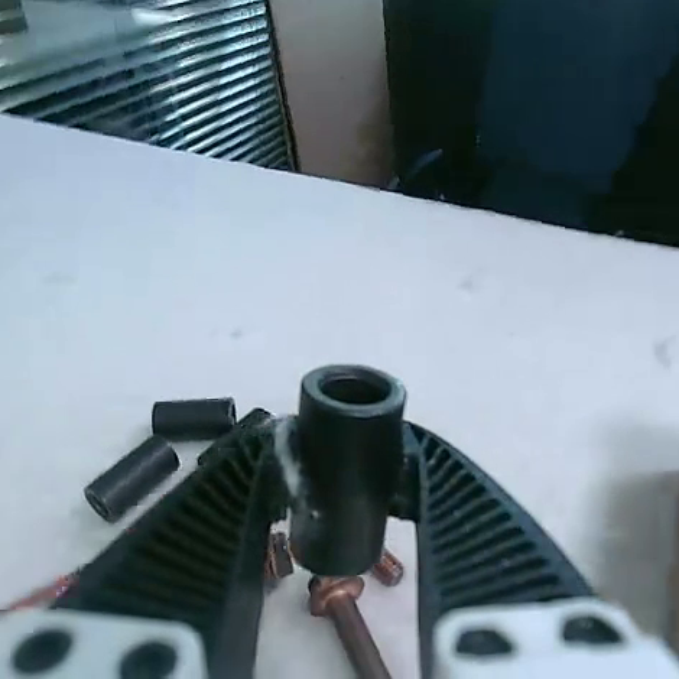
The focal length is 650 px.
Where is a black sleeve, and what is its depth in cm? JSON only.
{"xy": [350, 445], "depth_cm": 11.6}
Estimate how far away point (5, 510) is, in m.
0.25
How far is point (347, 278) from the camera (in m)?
0.39
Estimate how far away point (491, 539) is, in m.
0.10
